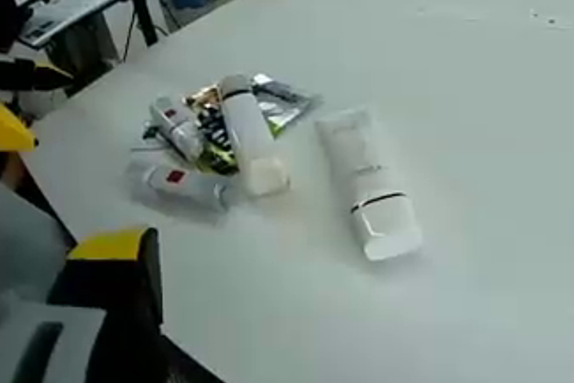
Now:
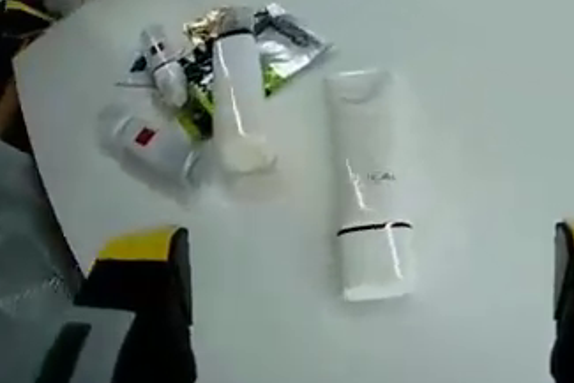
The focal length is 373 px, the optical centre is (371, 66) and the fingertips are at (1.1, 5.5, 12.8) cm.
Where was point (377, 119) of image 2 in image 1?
[364, 141]
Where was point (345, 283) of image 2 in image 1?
[367, 244]
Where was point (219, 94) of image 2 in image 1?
[236, 136]
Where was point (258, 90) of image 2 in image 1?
[267, 132]
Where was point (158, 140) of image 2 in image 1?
[188, 177]
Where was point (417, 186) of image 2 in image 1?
[412, 189]
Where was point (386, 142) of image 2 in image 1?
[376, 153]
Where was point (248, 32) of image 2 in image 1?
[248, 91]
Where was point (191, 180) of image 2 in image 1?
[223, 203]
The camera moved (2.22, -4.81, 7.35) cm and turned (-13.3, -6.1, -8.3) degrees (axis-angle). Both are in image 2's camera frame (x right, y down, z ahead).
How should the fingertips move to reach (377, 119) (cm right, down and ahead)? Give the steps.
Match in image 1: (364, 141)
Lens distortion: small
With the camera's turn undone = (364, 141) rotated by (13.3, 6.1, 8.3) degrees = (399, 55)
Parallax in y = 55 - 119 = -64 px
Pixels from centre = 55 - 66 = -11 px
Depth = (focal length · move down - pixels from centre · move ahead) / parallax = (373 · (-4.81) - (-11) · 7.35) / (-64) = (-1794.13 - (-80.85)) / (-64) = -1713.28 / (-64) = 26.8 cm
Right of the camera = (x - centre x) · depth / focal length = (377 - 371) · 26.8 / 373 = 0.4 cm
Down from the camera = (y - centre y) · depth / focal length = (119 - 66) · 26.8 / 373 = 3.8 cm
From the fingertips = (right, down, depth) - fingertips = (0.4, 3.8, 26.8) - (1.1, 5.5, 12.8) = (-0.7, -1.7, 14.0) cm
Would closing now pinch that exact spot? no
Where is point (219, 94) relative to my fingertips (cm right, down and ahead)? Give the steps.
Match in image 1: (236, 136)
Lens distortion: small
With the camera's turn undone = (236, 136) rotated by (13.3, 6.1, 8.3) degrees = (278, 31)
Parallax in y = 31 - 94 = -63 px
Pixels from centre = 31 - 66 = -35 px
Depth = (focal length · move down - pixels from centre · move ahead) / parallax = (373 · (-4.81) - (-35) · 7.35) / (-63) = (-1794.13 - (-257.25)) / (-63) = -1536.88 / (-63) = 24.4 cm
Right of the camera ≈ -10.5 cm
Down from the camera ≈ 2.0 cm
From the fingertips = (right, down, depth) - fingertips = (-10.5, 2.0, 24.4) - (1.1, 5.5, 12.8) = (-11.6, -3.5, 11.6) cm
Would closing now pinch that exact spot? no
